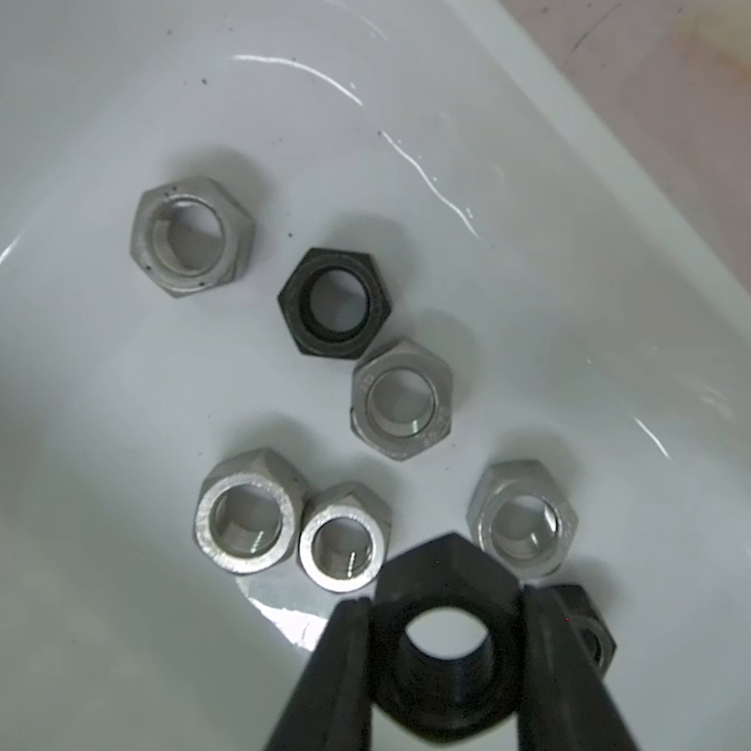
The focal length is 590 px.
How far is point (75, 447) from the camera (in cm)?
14.5
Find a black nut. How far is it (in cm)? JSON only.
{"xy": [315, 339], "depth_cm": 13.6}
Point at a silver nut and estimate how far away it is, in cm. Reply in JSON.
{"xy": [175, 269], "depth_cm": 13.5}
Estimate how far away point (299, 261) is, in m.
0.13
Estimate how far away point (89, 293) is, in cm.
14.2
